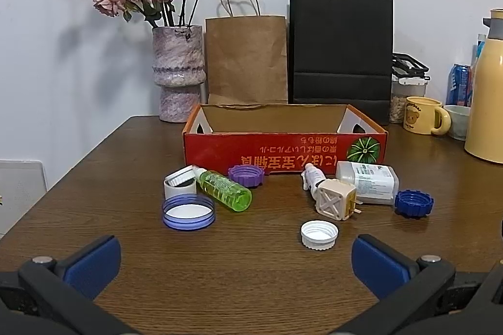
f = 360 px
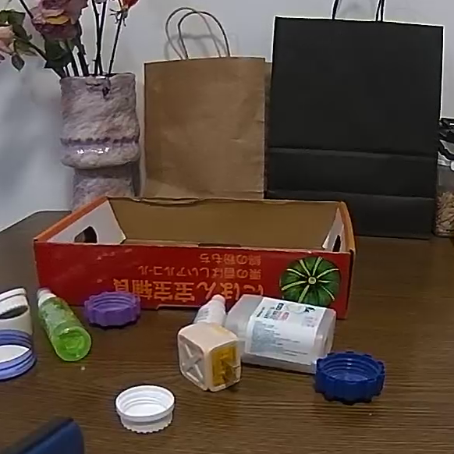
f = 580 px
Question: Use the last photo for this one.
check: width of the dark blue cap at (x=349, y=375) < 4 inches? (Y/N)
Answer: Y

